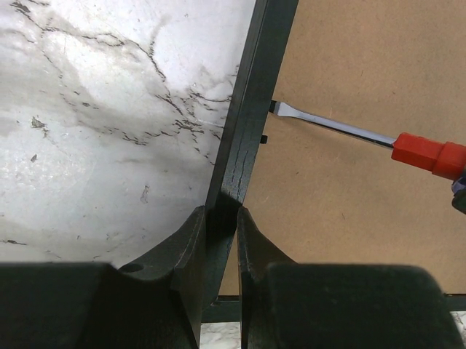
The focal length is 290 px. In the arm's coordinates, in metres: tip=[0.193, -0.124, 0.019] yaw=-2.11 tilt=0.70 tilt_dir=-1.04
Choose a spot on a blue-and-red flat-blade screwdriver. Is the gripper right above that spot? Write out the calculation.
Blue-and-red flat-blade screwdriver: pixel (444, 159)
Where the gripper would land: (218, 209)
Error right in the image ~ 0.055 m
Error up in the image ~ 0.038 m
Image right, in the arm's axes = (cos(yaw), sin(yaw)) = (cos(-2.11), sin(-2.11)) = (-0.513, -0.858)
Image up, in the arm's axes = (-sin(yaw), cos(yaw)) = (0.858, -0.513)
Move = error right * image right + error up * image up = 0.055 * (-0.513, -0.858) + 0.038 * (0.858, -0.513) = (0.004, -0.067) m
New position = tip + move = (0.193, -0.124) + (0.004, -0.067) = (0.197, -0.191) m
Distance to move = sqrt(0.004**2 + (-0.067)**2) = 0.067 m
Lined up (within 0.02 m)? 0.067 >= 0.02, so no
